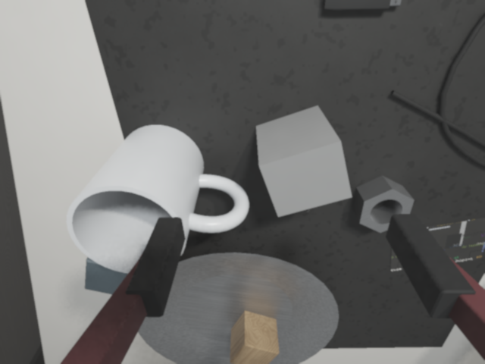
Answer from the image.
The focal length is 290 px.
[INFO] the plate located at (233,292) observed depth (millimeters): 317
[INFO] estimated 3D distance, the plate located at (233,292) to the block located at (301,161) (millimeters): 204
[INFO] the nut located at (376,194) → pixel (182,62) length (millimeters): 173
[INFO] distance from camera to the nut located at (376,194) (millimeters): 229
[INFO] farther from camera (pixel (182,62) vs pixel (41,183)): pixel (41,183)
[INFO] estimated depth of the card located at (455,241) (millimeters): 278
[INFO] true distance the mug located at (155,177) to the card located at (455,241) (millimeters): 281
